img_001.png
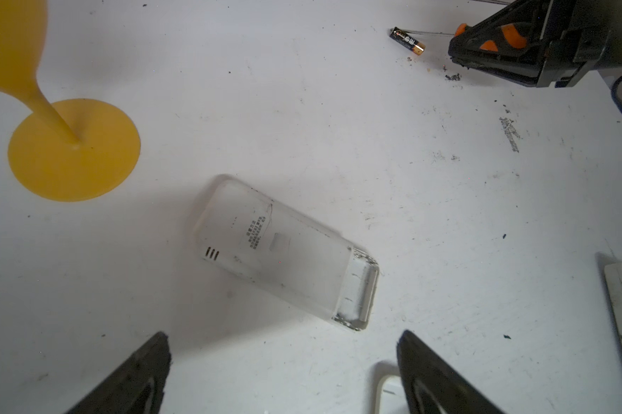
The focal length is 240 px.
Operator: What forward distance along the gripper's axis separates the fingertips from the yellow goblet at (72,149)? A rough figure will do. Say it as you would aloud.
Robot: Ten centimetres
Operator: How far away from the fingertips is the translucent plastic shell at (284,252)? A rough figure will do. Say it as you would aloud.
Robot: Seven centimetres
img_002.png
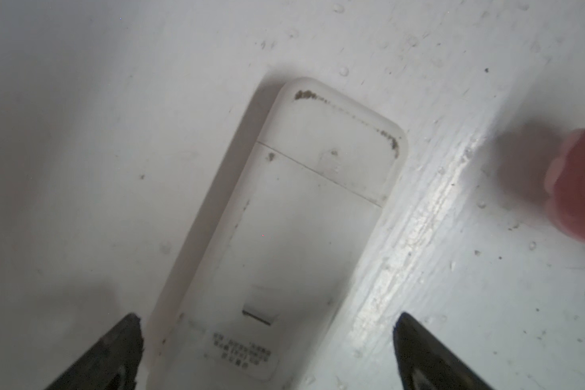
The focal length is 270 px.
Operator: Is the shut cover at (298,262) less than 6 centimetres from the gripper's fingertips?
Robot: Yes
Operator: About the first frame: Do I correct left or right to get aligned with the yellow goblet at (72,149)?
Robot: Left
